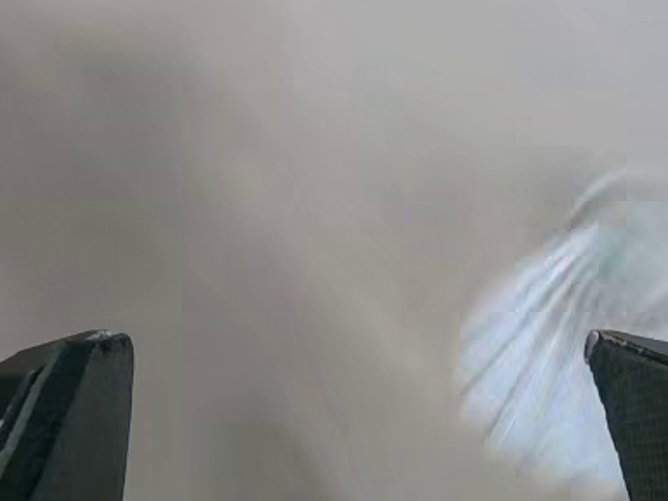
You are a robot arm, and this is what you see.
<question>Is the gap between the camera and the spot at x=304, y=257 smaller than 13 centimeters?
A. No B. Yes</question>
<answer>A</answer>
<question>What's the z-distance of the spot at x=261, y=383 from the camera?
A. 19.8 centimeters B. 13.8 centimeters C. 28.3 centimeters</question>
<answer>B</answer>
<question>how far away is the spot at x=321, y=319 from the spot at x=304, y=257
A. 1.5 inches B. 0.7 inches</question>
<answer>B</answer>
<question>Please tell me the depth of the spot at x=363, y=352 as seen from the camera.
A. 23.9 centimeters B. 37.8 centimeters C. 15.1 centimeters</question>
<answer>C</answer>
